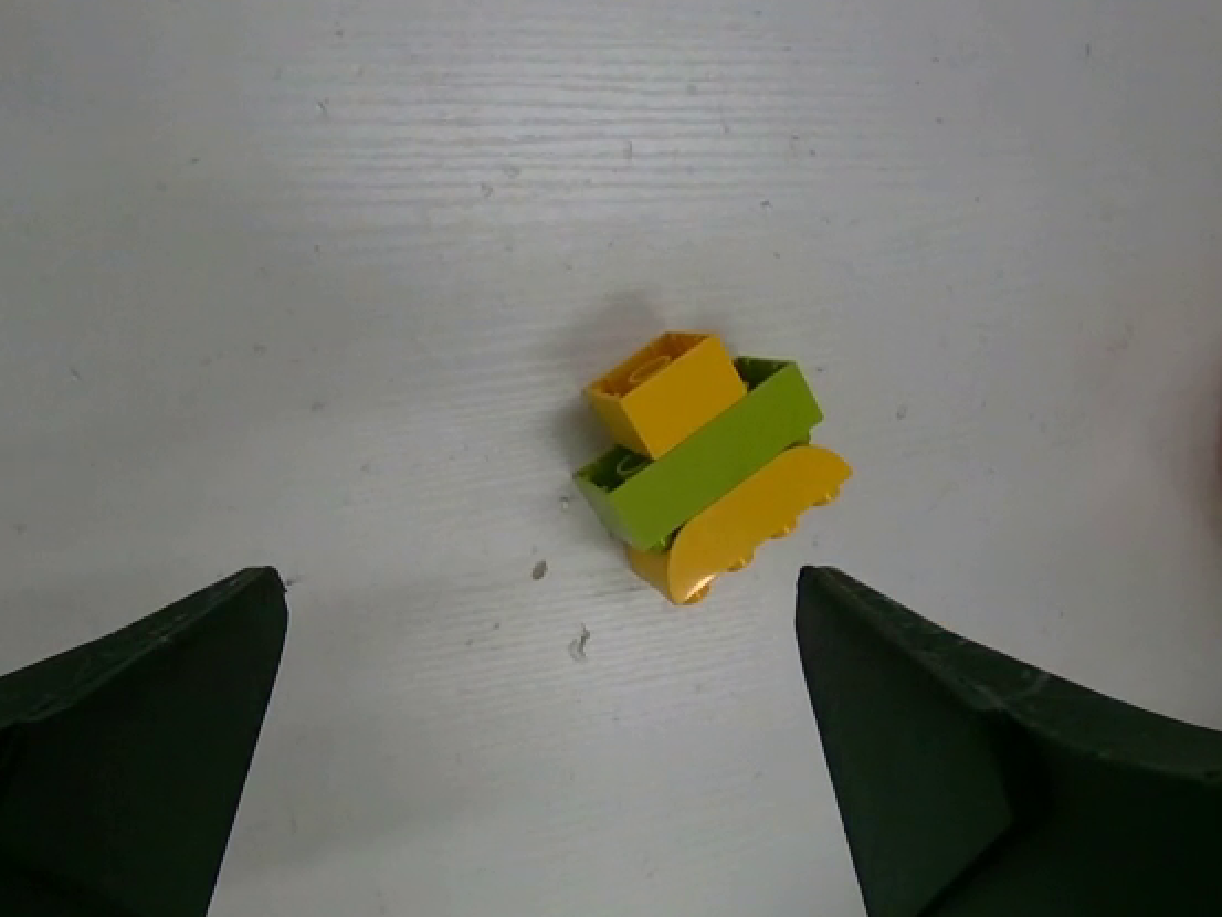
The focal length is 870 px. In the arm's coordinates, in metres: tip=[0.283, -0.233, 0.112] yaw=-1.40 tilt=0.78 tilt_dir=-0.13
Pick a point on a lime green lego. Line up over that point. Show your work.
Lime green lego: pixel (641, 500)
Going straight down, the gripper lands at: (445, 498)
Gap right in the image ≈ 0.047 m
Gap up in the image ≈ 0.002 m
Image right, in the arm's axes = (cos(yaw), sin(yaw)) = (cos(-1.40), sin(-1.40)) = (0.170, -0.985)
Image up, in the arm's axes = (-sin(yaw), cos(yaw)) = (0.985, 0.170)
Move = gap right × image right + gap up × image up = 0.047 × (0.170, -0.985) + 0.002 × (0.985, 0.170) = (0.010, -0.046) m
Target = tip + move = (0.283, -0.233) + (0.010, -0.046) = (0.293, -0.279) m
Length of the move = √(0.010² + (-0.046)²) = 0.047 m
Lined up to begin with (within 0.02 m)? 0.047 ≥ 0.02, so no
